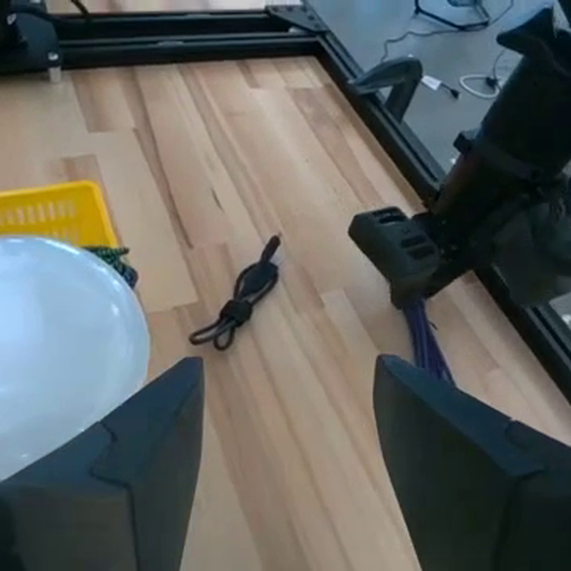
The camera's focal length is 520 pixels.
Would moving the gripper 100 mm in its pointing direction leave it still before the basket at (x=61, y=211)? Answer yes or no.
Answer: yes
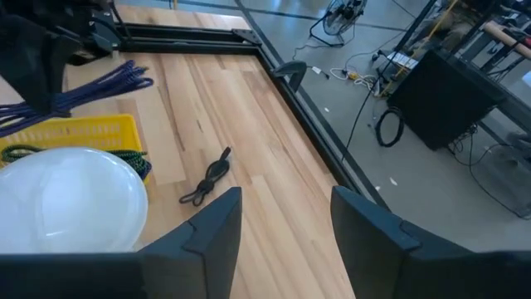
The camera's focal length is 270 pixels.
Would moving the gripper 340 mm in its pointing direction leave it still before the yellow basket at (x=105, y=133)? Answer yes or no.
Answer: no
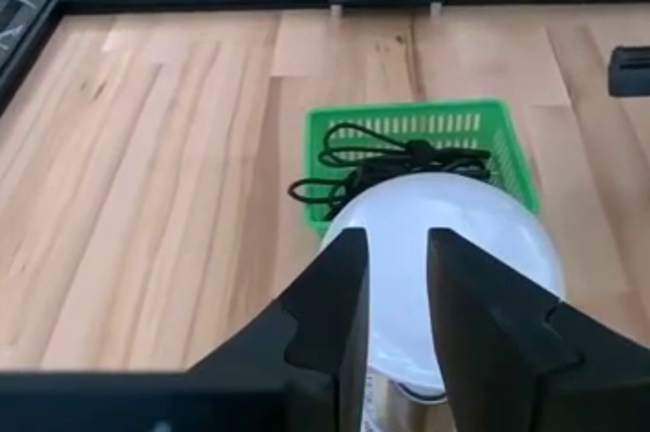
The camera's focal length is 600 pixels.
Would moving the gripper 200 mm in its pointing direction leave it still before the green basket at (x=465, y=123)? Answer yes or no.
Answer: yes
